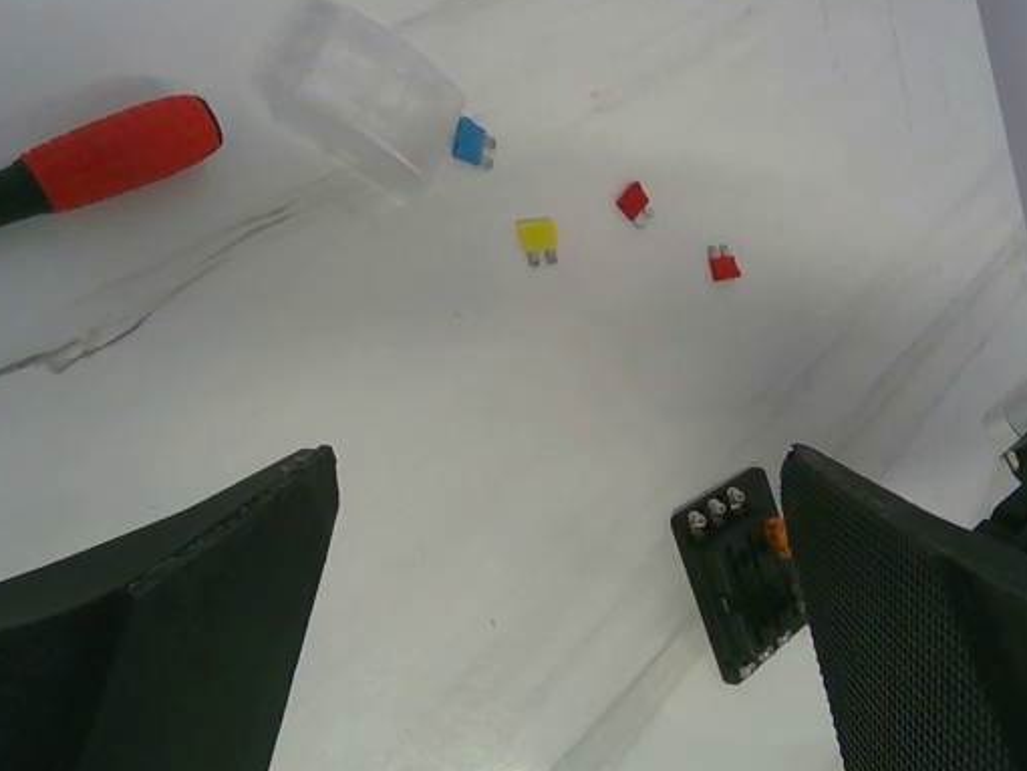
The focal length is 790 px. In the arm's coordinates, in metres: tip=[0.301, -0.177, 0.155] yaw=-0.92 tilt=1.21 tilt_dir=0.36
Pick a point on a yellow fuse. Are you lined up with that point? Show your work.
Yellow fuse: at (538, 236)
Going straight down, the gripper lands at: (273, 496)
Gap right in the image ≈ 0.107 m
Gap up in the image ≈ 0.119 m
Image right, in the arm's axes = (cos(yaw), sin(yaw)) = (cos(-0.92), sin(-0.92)) = (0.606, -0.796)
Image up, in the arm's axes = (-sin(yaw), cos(yaw)) = (0.796, 0.606)
Move = gap right × image right + gap up × image up = 0.107 × (0.606, -0.796) + 0.119 × (0.796, 0.606) = (0.160, -0.013) m
Goal = tip + move = (0.301, -0.177) + (0.160, -0.013) = (0.461, -0.190) m
Distance to move = √(0.160² + (-0.013)²) = 0.161 m
Lined up (within 0.02 m)? 0.161 ≥ 0.02, so no
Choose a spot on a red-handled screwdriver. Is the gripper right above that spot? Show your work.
Red-handled screwdriver: at (139, 145)
Going straight down, the gripper lands at: (273, 496)
Gap right in the image ≈ -0.056 m
Gap up in the image ≈ 0.103 m
Image right, in the arm's axes = (cos(yaw), sin(yaw)) = (cos(-0.92), sin(-0.92)) = (0.606, -0.796)
Image up, in the arm's axes = (-sin(yaw), cos(yaw)) = (0.796, 0.606)
Move = gap right × image right + gap up × image up = -0.056 × (0.606, -0.796) + 0.103 × (0.796, 0.606) = (0.048, 0.107) m
Goal = tip + move = (0.301, -0.177) + (0.048, 0.107) = (0.349, -0.070) m
Distance to move = √(0.048² + 0.107²) = 0.117 m
Lined up (within 0.02 m)? 0.117 ≥ 0.02, so no
